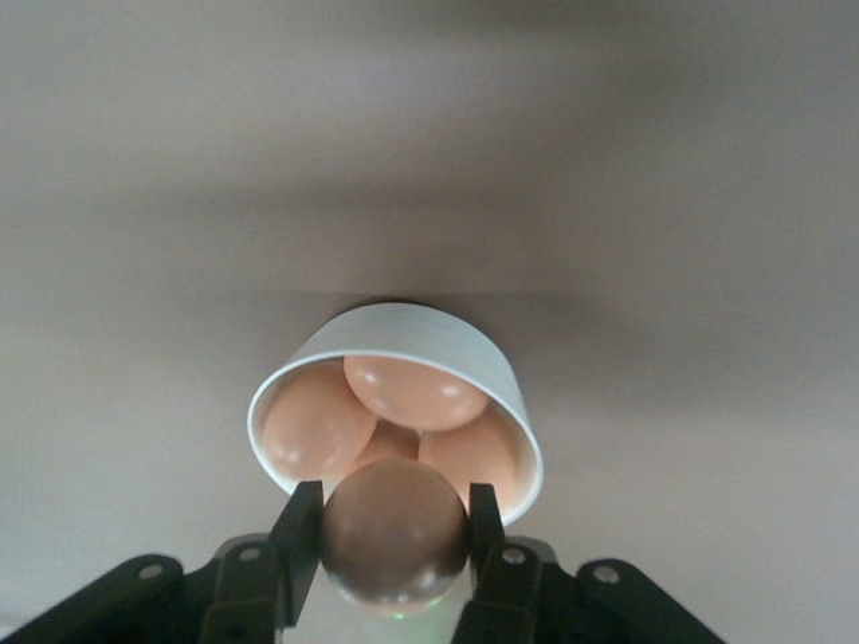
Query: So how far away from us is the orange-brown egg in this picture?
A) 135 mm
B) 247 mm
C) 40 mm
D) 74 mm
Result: A
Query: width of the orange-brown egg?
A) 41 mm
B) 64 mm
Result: A
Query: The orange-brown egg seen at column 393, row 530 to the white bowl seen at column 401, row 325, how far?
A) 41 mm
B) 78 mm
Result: B
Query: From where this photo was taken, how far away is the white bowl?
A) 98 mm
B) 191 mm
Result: B
